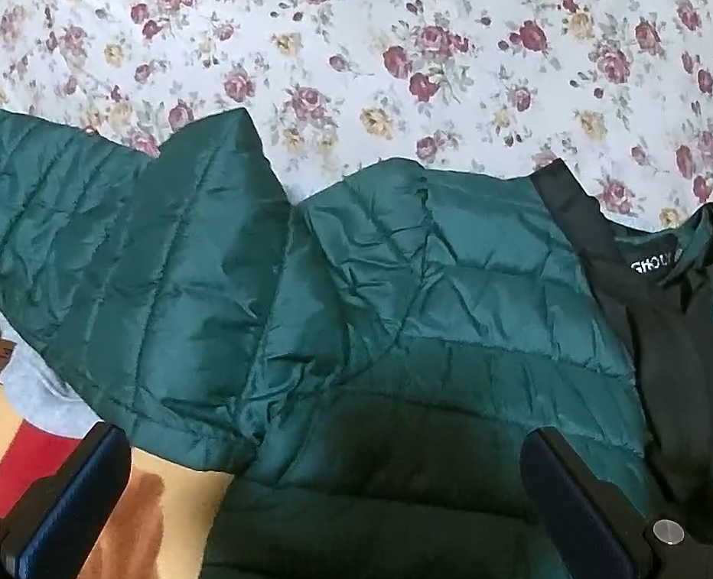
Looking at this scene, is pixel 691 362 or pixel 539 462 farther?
pixel 691 362

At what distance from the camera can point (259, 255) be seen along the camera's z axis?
213 mm

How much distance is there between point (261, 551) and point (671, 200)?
1.274ft

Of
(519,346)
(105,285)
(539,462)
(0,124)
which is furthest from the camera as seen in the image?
(0,124)

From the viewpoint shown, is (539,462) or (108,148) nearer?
(539,462)

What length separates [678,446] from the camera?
8.37 inches

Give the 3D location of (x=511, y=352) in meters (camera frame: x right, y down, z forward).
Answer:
(0.088, 0.035, 0.257)

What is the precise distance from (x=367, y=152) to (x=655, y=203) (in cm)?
24.2

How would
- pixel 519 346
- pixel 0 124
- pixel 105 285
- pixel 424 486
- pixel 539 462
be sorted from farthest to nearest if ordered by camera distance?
pixel 0 124, pixel 519 346, pixel 105 285, pixel 424 486, pixel 539 462

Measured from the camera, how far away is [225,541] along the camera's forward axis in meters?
0.171

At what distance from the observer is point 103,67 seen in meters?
0.364

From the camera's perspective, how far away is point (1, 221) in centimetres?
26.6

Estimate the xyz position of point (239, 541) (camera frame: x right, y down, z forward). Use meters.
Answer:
(-0.047, 0.104, 0.170)

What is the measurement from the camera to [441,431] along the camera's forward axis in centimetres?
21.3

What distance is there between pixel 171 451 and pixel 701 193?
0.436 m

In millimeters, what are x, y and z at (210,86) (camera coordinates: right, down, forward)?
(-121, -174, 361)

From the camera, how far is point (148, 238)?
211mm

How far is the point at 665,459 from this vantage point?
21.2cm

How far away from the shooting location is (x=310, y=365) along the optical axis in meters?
0.215

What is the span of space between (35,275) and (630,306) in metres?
0.386

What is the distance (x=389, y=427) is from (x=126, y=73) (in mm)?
379

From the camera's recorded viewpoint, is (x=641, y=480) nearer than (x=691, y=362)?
Yes

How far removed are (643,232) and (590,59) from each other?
149 mm
